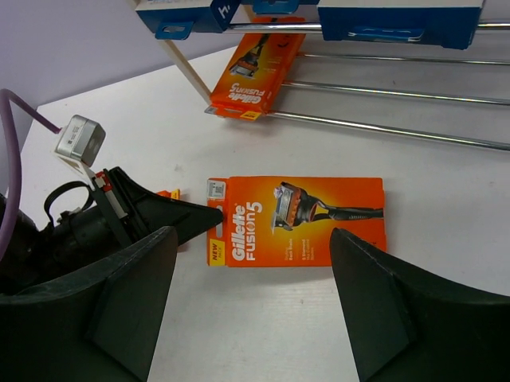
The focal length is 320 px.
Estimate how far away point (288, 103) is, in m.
0.509
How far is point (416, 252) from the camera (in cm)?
35.5
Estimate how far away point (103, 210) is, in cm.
28.8
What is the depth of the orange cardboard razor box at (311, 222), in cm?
35.6
